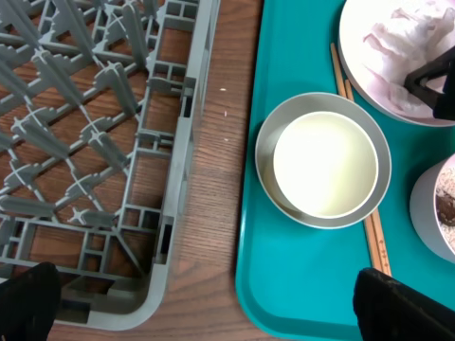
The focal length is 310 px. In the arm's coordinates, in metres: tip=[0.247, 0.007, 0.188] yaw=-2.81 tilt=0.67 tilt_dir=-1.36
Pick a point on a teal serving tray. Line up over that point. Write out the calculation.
Teal serving tray: pixel (300, 261)
Spot straight below the gripper: (188, 250)
Offset right in the picture ≈ 0.107 m
Offset up in the picture ≈ -0.011 m
Picture right, in the arm's axes = (cos(yaw), sin(yaw)) = (cos(-2.81), sin(-2.81)) = (-0.946, -0.326)
Picture up, in the arm's axes = (-sin(yaw), cos(yaw)) = (0.326, -0.946)
Move = offset right × picture right + offset up × picture up = 0.107 × (-0.946, -0.326) + (-0.011) × (0.326, -0.946) = (-0.105, -0.024) m
New position = tip + move = (0.247, 0.007) + (-0.105, -0.024) = (0.142, -0.017) m
Distance to move = √((-0.105)² + (-0.024)²) = 0.108 m
Already lined up (within 0.02 m)? 0.108 ≥ 0.02, so no
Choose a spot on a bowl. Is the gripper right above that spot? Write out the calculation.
Bowl: pixel (314, 102)
Spot straight below the gripper: (188, 250)
Offset right in the picture ≈ 0.109 m
Offset up in the picture ≈ 0.130 m
Picture right, in the arm's axes = (cos(yaw), sin(yaw)) = (cos(-2.81), sin(-2.81)) = (-0.946, -0.326)
Picture up, in the arm's axes = (-sin(yaw), cos(yaw)) = (0.326, -0.946)
Move = offset right × picture right + offset up × picture up = 0.109 × (-0.946, -0.326) + 0.130 × (0.326, -0.946) = (-0.061, -0.159) m
New position = tip + move = (0.247, 0.007) + (-0.061, -0.159) = (0.186, -0.152) m
Distance to move = √((-0.061)² + (-0.159)²) = 0.170 m
Lined up (within 0.02 m)? 0.170 ≥ 0.02, so no
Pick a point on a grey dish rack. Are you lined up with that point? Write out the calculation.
Grey dish rack: pixel (0, 33)
Spot straight below the gripper: (188, 250)
Offset right in the picture ≈ -0.183 m
Offset up in the picture ≈ 0.200 m
Picture right, in the arm's axes = (cos(yaw), sin(yaw)) = (cos(-2.81), sin(-2.81)) = (-0.946, -0.326)
Picture up, in the arm's axes = (-sin(yaw), cos(yaw)) = (0.326, -0.946)
Move = offset right × picture right + offset up × picture up = -0.183 × (-0.946, -0.326) + 0.200 × (0.326, -0.946) = (0.238, -0.130) m
New position = tip + move = (0.247, 0.007) + (0.238, -0.130) = (0.485, -0.123) m
Distance to move = √(0.238² + (-0.130)²) = 0.271 m
Lined up (within 0.02 m)? 0.271 ≥ 0.02, so no
